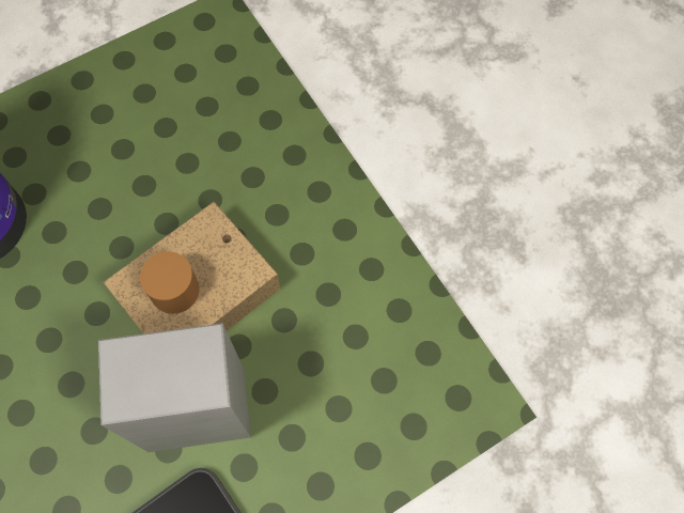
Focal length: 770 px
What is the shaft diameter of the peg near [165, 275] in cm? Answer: Approx. 2.5 cm.
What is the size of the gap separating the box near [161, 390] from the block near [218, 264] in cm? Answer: Approx. 0.4 cm.
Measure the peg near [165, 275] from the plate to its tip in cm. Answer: Approx. 2.3 cm.
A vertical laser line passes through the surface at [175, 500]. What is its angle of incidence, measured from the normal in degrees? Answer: Approx. 0°.
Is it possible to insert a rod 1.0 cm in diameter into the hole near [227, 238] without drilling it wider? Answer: No.
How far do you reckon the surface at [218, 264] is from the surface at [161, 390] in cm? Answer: Approx. 10.1 cm.
